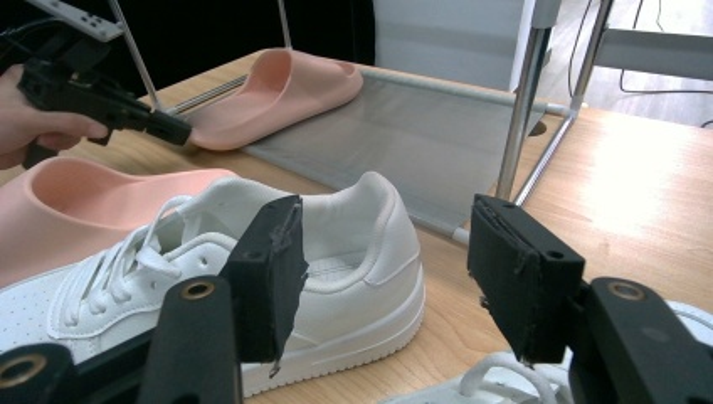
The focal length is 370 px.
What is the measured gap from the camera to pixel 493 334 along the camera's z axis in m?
0.23

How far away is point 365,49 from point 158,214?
1.85m

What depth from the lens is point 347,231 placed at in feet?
0.79

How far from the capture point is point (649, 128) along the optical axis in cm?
40.0

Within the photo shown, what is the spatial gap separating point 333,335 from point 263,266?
0.14m

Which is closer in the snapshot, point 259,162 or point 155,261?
point 155,261

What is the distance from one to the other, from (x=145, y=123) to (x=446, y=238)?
12.53 inches

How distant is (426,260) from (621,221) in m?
0.17

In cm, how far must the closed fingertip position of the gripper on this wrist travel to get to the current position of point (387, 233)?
7.1

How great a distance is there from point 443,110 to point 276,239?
42.6cm

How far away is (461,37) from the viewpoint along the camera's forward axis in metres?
1.67

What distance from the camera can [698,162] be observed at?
1.145 feet

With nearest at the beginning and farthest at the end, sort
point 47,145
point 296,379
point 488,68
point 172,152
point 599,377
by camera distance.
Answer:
point 599,377 → point 296,379 → point 47,145 → point 172,152 → point 488,68

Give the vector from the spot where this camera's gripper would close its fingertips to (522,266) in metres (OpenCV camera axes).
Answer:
(0.025, 0.007, -0.038)

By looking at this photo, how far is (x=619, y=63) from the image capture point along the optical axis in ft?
4.63

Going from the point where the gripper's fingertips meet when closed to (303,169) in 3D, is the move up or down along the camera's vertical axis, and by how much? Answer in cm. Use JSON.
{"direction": "up", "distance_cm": 4.1}

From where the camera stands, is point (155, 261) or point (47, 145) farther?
point (47, 145)

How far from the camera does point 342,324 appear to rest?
19.0cm

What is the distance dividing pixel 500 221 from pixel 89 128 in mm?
388

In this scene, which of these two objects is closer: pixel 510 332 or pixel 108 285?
pixel 510 332

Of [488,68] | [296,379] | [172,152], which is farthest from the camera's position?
[488,68]

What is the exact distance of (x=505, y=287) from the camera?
82mm

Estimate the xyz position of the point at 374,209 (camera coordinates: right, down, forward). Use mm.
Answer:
(11, 5, 213)

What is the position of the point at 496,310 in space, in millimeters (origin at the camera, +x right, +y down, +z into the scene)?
(34, 26, 87)

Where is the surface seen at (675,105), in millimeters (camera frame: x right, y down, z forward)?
(1471, -443, 1672)

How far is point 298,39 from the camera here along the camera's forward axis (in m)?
1.53

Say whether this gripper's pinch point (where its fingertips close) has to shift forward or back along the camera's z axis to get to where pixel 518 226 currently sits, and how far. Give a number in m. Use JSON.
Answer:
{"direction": "back", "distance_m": 0.031}
